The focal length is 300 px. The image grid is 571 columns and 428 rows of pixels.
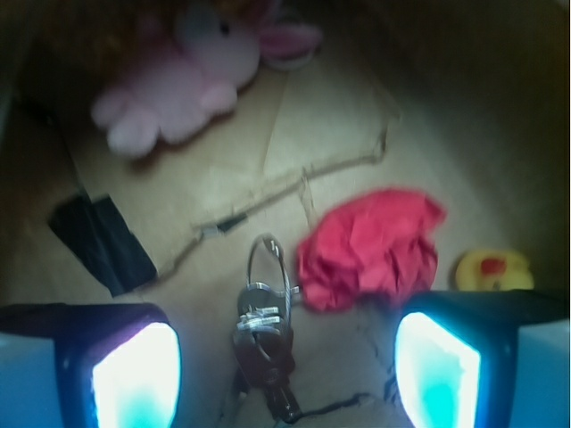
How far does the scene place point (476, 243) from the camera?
13.0 cm

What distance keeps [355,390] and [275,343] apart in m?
0.043

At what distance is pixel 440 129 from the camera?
0.438 feet

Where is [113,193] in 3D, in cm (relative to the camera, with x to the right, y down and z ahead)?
(-7.4, -1.2, 13.6)

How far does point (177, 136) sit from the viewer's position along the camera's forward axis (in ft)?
0.408

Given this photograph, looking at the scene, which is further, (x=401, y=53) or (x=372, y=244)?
(x=401, y=53)

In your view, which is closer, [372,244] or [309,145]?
[372,244]

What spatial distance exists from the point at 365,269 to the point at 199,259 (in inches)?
2.95

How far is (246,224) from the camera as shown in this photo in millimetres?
136

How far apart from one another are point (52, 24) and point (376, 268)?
149 millimetres

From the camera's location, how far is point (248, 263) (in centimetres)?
13.6

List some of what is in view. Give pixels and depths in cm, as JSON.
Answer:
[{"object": "crumpled red cloth", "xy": [371, 246], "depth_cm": 9.2}, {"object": "fuzzy pink plush bunny", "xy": [192, 73], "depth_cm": 11.6}, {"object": "yellow rubber duck", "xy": [493, 268], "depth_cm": 11.1}, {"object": "silver keys", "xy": [265, 333], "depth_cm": 13.1}]

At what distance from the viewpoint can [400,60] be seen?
0.135 meters

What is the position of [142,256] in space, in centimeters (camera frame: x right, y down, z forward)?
(-5.9, 1.7, 13.2)

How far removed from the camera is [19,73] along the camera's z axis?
0.277 feet

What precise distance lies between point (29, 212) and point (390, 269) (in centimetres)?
14.1

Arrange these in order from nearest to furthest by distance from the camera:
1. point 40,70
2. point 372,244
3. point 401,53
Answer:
point 372,244 → point 40,70 → point 401,53

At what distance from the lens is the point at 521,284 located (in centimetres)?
10.6
